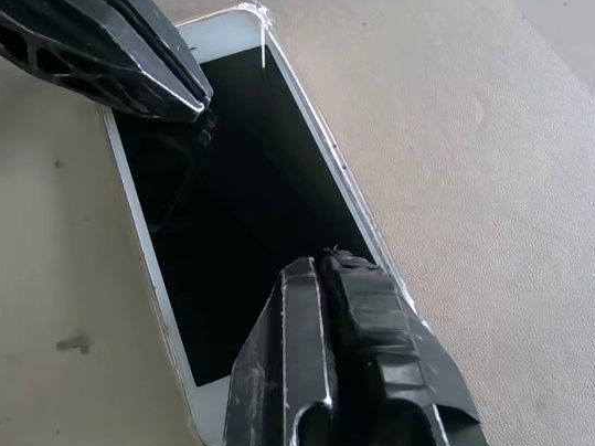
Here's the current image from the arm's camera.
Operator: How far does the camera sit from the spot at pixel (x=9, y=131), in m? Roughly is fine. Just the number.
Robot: 0.12
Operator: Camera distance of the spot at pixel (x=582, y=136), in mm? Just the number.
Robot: 132
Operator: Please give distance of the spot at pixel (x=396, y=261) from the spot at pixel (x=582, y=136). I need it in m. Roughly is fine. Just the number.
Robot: 0.07
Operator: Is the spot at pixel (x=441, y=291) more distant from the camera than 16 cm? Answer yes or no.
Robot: No
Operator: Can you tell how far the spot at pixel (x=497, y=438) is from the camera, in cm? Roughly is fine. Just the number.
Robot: 10
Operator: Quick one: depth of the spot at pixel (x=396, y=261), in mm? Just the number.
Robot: 115
